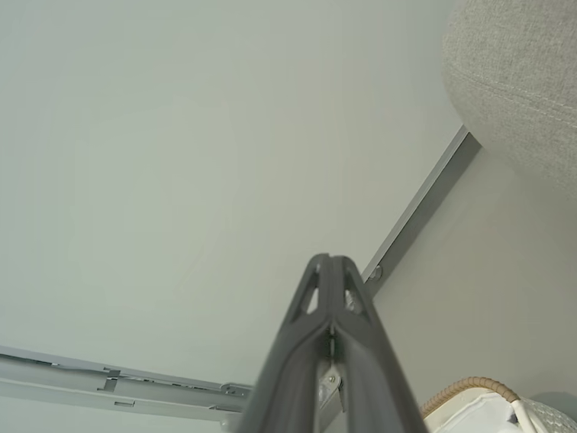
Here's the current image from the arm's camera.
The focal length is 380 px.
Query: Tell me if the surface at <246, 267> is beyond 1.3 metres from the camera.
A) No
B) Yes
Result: A) No
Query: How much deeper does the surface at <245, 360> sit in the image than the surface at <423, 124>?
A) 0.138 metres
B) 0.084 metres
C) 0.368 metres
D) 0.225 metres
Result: D) 0.225 metres
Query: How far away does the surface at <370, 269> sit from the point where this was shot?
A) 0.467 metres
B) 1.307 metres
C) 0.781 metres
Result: C) 0.781 metres
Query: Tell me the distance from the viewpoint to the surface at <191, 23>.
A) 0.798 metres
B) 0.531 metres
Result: B) 0.531 metres
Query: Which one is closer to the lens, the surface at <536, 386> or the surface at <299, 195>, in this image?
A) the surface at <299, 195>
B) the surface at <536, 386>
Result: B) the surface at <536, 386>
